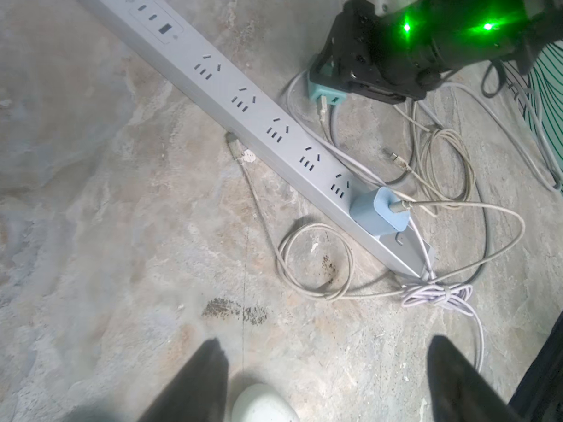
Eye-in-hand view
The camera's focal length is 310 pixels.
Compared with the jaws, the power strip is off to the left.
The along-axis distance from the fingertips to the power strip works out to 24 cm.
